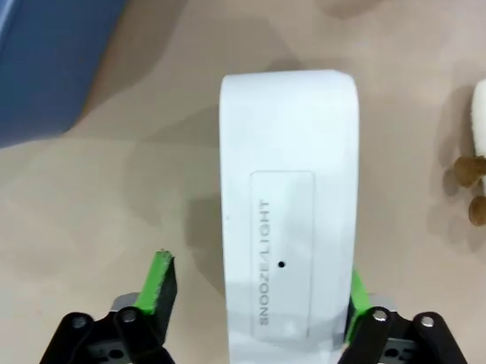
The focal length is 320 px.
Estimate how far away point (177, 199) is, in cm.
17.9
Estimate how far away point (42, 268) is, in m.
0.19
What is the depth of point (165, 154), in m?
0.17
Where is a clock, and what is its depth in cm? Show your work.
Location: (289, 168)
Edge pixels: (222, 225), (355, 225)
Apparent size = 355 - 222 = 133 px
True size ≈ 4.6 cm
Depth = focal length · true size / apparent size = 320 · 4.6 / 133 = 11.1 cm
